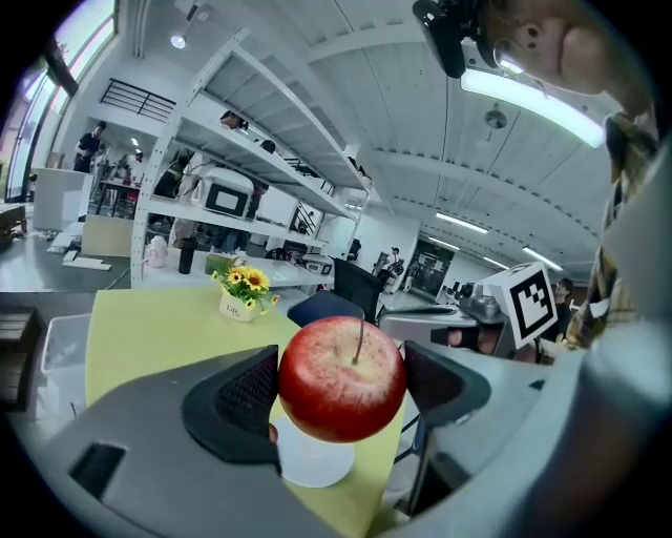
> What distance separates the surface at x=403, y=231 from the surface at x=453, y=139? (Unit: m) Tell me briefly.
Best guess: 3.30m.
> please estimate depth for the surface at x=403, y=231
(Unit: m) Answer in a sentence.
The camera is 4.63m from the surface at x=403, y=231.
> closest to cam between the surface at x=221, y=211 and the surface at x=319, y=250? Answer in a sentence.
The nearer one is the surface at x=221, y=211.
> If you measured from the camera, how much farther would the surface at x=328, y=239 be than the surface at x=275, y=127? (Unit: m) Tell me briefly.
Around 1.19m deeper.
> From where this photo was taken, how far away is the surface at x=453, y=139? (Unit: m) Tell me briefly.
Around 1.42m.
> Camera distance of the surface at x=231, y=349? (Unit: m) Tell me briefly.
0.33m, roughly.
> Measure how far the surface at x=221, y=211 and the surface at x=231, y=349 are from each other. (Unit: m) Tell me briefly.
About 0.79m, straight-line.
